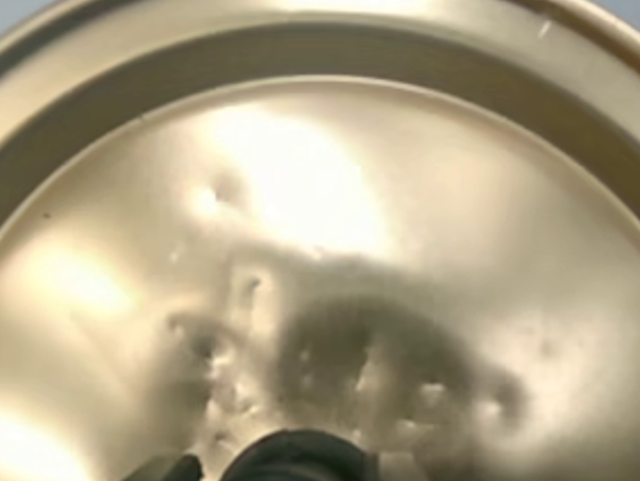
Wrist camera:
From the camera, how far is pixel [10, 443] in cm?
15.0

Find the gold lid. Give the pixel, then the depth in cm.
[314, 252], 14.4 cm

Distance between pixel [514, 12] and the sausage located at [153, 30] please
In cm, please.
Not visible

